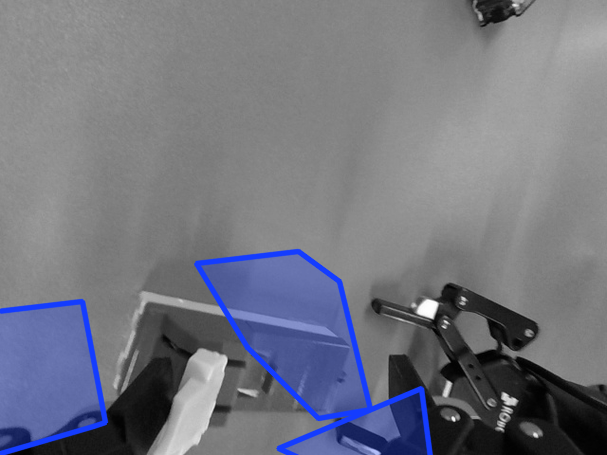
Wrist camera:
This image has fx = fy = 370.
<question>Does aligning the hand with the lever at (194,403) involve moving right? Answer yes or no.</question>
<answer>no</answer>
